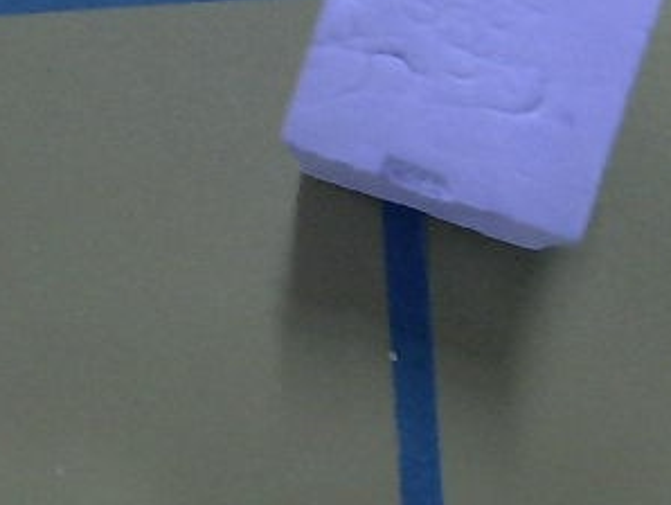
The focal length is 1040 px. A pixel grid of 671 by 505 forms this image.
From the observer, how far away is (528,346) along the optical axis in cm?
25.4

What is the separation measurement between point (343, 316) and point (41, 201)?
80mm

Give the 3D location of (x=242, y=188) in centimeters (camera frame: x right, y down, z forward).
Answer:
(-2.3, -1.6, 25.7)

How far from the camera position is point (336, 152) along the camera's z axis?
19.9cm

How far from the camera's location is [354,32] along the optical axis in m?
0.199

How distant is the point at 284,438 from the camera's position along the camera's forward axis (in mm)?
255

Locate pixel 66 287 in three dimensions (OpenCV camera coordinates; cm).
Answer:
(-6.7, 0.9, 25.8)

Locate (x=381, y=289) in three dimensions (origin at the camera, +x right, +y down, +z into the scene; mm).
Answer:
(11, 9, 256)

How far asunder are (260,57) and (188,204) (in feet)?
0.133

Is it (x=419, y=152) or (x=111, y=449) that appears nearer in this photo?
(x=419, y=152)

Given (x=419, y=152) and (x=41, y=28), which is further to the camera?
(x=41, y=28)

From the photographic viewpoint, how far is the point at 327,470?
0.836 feet

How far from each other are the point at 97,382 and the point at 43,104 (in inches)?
2.77

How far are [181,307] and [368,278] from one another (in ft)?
0.154

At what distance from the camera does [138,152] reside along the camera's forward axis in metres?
0.258

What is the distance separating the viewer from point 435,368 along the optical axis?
25.5cm

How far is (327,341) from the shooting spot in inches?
10.07

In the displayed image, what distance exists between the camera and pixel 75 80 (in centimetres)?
25.9

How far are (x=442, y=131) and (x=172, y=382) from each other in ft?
0.332

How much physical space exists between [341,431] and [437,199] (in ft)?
0.265

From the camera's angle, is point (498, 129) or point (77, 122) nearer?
point (498, 129)
